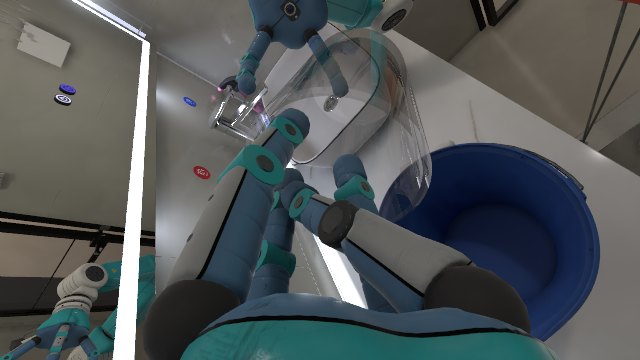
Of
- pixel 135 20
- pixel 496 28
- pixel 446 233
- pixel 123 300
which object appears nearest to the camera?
pixel 123 300

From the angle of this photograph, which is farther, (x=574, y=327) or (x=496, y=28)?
(x=496, y=28)

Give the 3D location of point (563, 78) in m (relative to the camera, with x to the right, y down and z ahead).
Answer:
(1.028, -0.429, 1.124)

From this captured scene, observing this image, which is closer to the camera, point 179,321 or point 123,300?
point 179,321

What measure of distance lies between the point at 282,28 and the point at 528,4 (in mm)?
1627

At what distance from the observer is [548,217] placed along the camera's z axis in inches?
15.72

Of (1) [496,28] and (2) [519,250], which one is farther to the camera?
(1) [496,28]

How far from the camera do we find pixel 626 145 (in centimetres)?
77.8

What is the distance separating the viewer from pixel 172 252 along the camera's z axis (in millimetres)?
439

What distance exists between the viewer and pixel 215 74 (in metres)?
1.061

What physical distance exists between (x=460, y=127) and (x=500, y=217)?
214 mm

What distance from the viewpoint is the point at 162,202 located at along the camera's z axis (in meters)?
0.497

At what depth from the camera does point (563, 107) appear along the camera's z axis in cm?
109.6

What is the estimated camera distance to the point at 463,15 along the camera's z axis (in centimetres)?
132.0

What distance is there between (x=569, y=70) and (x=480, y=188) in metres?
1.118

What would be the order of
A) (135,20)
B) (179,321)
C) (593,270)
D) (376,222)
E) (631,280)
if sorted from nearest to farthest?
1. (179,321)
2. (376,222)
3. (593,270)
4. (631,280)
5. (135,20)

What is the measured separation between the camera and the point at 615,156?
787 mm

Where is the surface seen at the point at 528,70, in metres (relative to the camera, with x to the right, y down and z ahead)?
(0.956, -0.502, 1.220)

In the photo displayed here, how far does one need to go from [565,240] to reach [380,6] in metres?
0.490

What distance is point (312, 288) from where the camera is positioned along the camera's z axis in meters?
0.617

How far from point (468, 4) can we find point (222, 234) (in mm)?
1676

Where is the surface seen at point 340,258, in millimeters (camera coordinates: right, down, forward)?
(54, 208, 707)

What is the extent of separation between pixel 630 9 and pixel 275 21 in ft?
5.123
